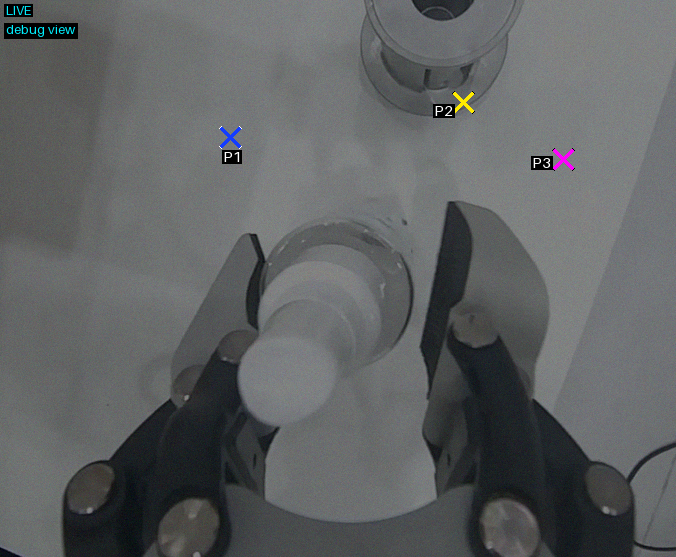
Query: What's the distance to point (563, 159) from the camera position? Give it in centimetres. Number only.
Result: 17
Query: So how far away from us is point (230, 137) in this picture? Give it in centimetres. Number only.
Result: 20
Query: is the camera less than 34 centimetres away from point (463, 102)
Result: yes
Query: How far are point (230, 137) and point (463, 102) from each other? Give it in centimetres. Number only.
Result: 10
